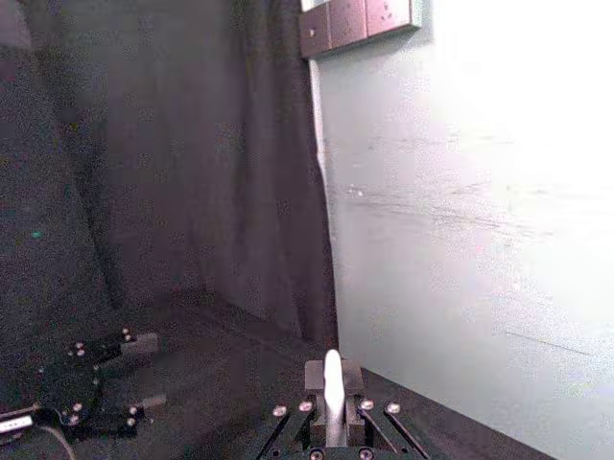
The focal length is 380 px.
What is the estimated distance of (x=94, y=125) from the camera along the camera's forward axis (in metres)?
0.681

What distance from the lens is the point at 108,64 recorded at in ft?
2.214

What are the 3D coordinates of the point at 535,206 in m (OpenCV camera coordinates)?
(0.355, -0.037, 0.581)

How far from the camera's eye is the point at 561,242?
0.566 metres

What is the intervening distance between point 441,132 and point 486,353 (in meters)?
0.412

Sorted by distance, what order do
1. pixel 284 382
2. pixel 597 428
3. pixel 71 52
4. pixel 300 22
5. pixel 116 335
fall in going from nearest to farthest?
pixel 116 335 < pixel 284 382 < pixel 597 428 < pixel 71 52 < pixel 300 22

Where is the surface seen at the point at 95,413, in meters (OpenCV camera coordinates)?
(-0.176, 0.153, 0.311)

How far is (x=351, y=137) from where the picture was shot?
31.66 inches

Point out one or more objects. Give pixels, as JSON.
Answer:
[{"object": "white handle", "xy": [333, 381]}]

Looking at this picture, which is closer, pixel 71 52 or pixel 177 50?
pixel 71 52

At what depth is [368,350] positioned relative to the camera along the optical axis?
0.908m

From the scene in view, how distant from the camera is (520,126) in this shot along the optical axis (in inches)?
22.45

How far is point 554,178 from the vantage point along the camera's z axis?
0.553 meters

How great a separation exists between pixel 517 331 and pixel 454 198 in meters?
0.252

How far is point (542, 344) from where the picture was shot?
0.619m

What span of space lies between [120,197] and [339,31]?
20.85 inches

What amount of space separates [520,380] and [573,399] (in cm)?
7.7

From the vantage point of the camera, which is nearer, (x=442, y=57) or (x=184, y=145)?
(x=442, y=57)
